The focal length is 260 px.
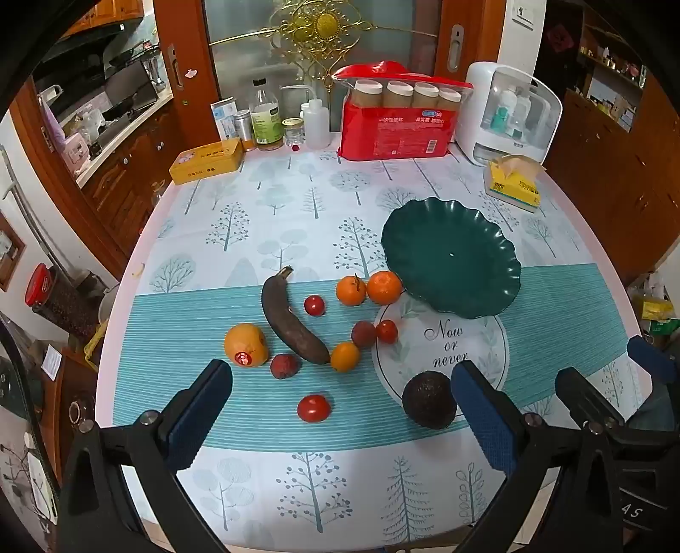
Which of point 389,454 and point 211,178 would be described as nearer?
point 389,454

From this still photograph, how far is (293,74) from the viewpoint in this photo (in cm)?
52.2

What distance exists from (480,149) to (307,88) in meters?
0.451

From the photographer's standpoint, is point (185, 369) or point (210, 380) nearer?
point (210, 380)

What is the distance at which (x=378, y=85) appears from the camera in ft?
1.302

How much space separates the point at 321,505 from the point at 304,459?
61 millimetres

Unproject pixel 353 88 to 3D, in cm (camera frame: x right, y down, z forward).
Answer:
(3.0, -38.6, 39.7)

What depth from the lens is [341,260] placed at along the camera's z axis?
398 mm

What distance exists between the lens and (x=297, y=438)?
0.264 m

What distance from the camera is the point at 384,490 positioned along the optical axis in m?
0.229

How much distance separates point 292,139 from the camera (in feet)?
1.960

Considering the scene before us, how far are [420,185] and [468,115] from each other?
26.8cm

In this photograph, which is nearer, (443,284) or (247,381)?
(247,381)

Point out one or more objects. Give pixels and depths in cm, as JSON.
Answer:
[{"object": "white cabinet", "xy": [508, 115], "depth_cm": 47.4}, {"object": "dark avocado", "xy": [429, 399], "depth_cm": 23.8}, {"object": "blackened banana", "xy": [291, 321], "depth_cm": 31.1}, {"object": "empty dark green scalloped plate", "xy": [453, 260], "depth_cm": 39.2}, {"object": "yellow tin", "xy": [208, 161], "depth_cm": 51.4}, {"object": "yellow tissue box", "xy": [514, 183], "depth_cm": 45.3}]

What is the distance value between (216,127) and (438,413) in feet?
2.675

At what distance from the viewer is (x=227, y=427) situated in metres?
0.266

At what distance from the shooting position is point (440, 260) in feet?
1.282

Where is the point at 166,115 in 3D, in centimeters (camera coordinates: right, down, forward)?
(-130.8, -131.6, 133.9)
